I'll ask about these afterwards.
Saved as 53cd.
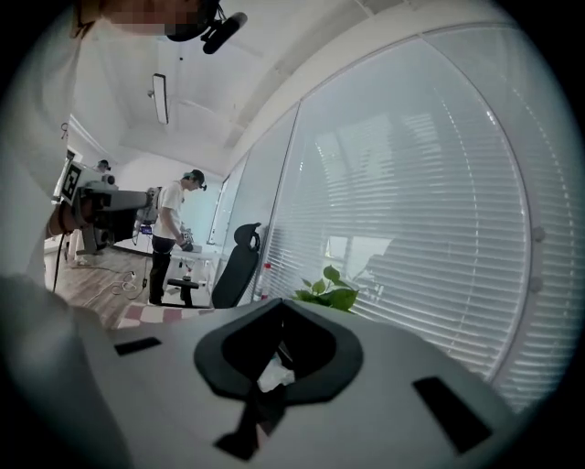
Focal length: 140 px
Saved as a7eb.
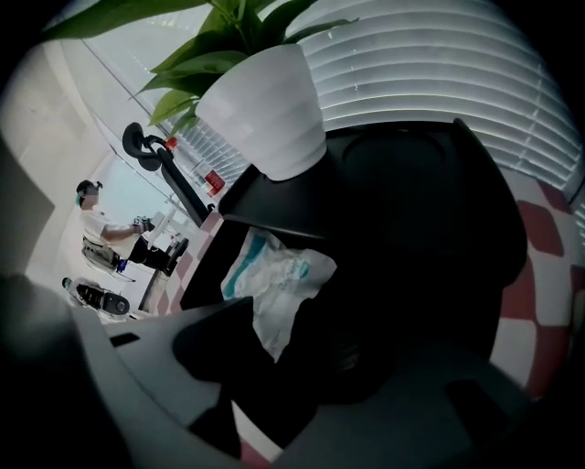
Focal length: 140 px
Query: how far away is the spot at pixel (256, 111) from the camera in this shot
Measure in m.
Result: Estimated at 0.074 m.
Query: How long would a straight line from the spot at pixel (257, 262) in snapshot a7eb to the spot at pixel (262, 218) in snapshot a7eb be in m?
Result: Estimated: 0.048 m.
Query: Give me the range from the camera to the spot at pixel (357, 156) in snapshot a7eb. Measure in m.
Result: The depth is 0.104 m.
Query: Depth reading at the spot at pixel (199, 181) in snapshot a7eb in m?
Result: Looks like 0.330 m.
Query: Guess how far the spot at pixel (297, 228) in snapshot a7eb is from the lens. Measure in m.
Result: Roughly 0.097 m.
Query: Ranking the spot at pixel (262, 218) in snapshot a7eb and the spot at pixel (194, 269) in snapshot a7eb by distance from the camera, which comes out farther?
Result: The spot at pixel (194, 269) in snapshot a7eb is farther.
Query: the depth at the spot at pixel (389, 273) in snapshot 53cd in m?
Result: I'd estimate 0.339 m.
